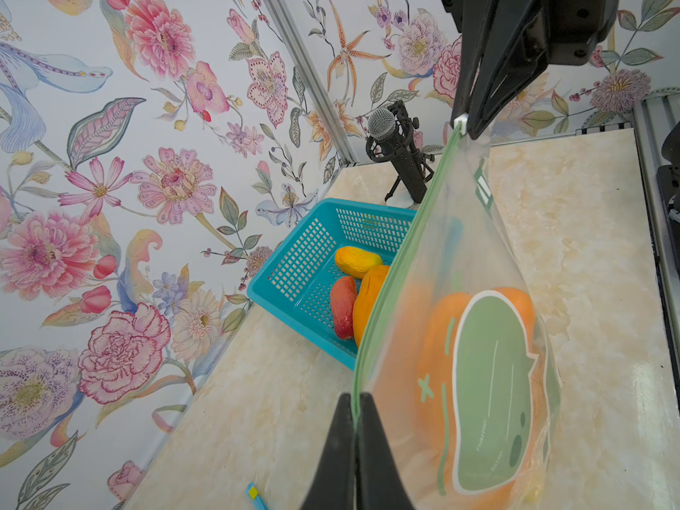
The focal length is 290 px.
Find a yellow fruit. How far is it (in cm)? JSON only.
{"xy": [374, 279], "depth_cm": 47.2}
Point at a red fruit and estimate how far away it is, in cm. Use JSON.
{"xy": [342, 293], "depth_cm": 51.3}
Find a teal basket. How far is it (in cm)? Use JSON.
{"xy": [291, 284], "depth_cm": 60.3}
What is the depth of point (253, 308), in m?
0.668
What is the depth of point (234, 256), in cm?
66.9
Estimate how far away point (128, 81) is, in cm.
50.3
